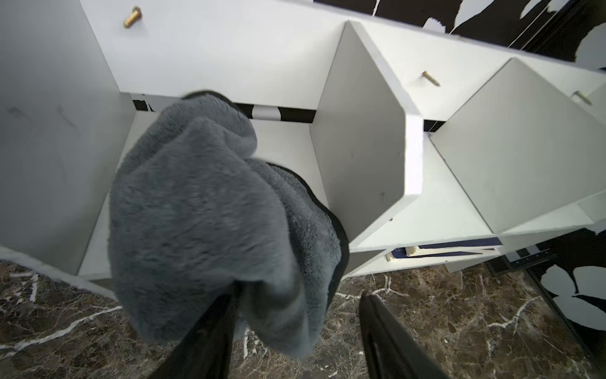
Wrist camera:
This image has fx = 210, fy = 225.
> Does reaching the bookshelf near 229,49 mean moving the hand left or right?
Left
> In gripper-forward terms, how far away is the bookshelf near 229,49 from the tips?
0.140 m
